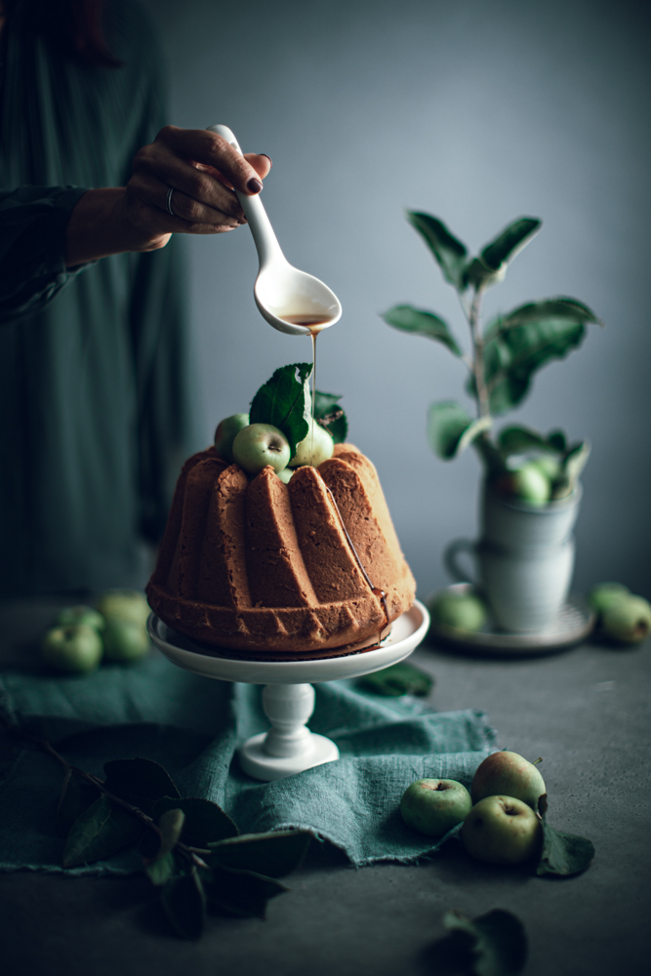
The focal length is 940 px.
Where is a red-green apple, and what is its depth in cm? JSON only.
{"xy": [502, 831], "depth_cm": 66.3}
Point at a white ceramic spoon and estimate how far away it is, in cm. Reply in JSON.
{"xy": [280, 277], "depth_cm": 74.3}
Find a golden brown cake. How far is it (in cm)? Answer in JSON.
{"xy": [280, 557], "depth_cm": 72.4}
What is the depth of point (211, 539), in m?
0.737
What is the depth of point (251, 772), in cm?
78.3
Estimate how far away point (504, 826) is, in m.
0.664
